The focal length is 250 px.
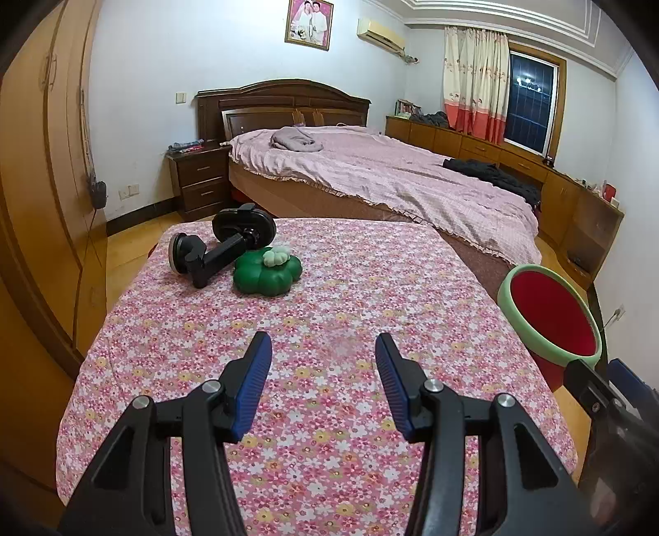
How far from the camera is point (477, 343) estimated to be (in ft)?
0.877

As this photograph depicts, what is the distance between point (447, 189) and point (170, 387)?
1222 mm

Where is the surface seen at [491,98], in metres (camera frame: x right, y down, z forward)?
(2.041, -2.152, 2.069)

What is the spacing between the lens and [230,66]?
1476 millimetres

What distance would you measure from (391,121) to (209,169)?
269.7 cm

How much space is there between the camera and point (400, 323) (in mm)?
293

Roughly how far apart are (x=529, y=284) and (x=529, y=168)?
2.723 m

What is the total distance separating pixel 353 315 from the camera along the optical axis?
29.9cm

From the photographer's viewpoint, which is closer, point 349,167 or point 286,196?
point 349,167

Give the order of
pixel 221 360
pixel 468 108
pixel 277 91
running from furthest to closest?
pixel 468 108 → pixel 277 91 → pixel 221 360

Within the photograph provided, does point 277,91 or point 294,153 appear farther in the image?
point 277,91

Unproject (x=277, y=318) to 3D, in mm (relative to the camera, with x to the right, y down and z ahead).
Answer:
(-57, 54, 288)

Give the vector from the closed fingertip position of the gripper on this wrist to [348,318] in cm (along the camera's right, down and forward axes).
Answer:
(2.6, 1.9, 16.4)

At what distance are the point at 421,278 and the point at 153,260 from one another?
44.5 centimetres

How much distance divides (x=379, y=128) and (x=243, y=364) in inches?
146.94

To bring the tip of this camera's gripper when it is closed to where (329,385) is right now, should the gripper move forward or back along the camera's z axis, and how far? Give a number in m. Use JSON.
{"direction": "forward", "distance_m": 0.093}

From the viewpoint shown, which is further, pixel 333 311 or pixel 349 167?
pixel 349 167

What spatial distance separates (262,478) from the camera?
145mm

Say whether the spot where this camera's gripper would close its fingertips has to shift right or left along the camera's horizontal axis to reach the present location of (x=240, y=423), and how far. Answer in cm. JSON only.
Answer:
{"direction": "left", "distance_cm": 2.7}

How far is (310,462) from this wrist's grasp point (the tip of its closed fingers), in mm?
121

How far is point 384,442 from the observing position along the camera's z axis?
177mm

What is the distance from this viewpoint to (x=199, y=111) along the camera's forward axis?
1.536 metres

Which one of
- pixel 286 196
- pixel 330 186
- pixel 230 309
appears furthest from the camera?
pixel 286 196

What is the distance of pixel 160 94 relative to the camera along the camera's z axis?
124.2cm

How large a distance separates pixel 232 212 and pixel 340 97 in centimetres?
272.1

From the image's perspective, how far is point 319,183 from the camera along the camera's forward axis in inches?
43.33

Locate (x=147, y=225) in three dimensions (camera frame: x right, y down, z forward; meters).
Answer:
(-1.426, -0.374, 1.625)
